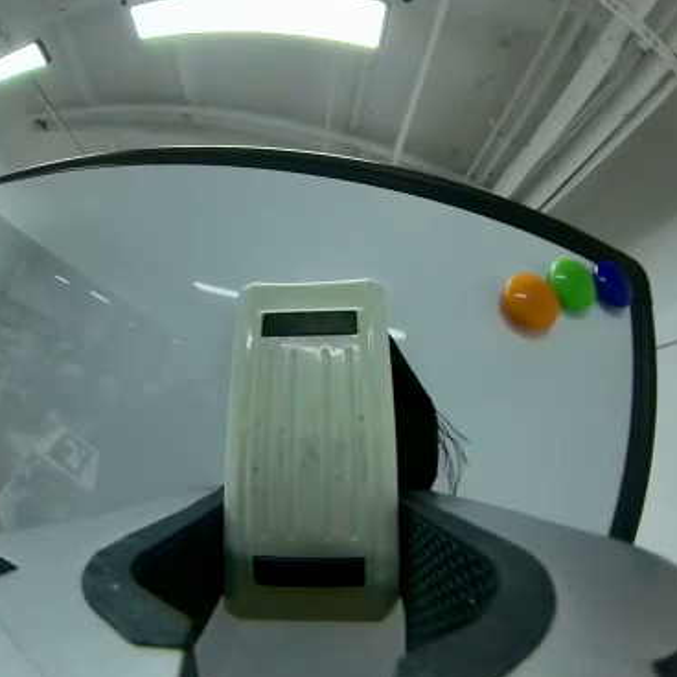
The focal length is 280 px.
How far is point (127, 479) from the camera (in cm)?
12.2
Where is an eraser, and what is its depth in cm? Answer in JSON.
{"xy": [306, 438], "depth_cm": 8.3}
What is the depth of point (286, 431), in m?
0.085
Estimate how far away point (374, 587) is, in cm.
6.9
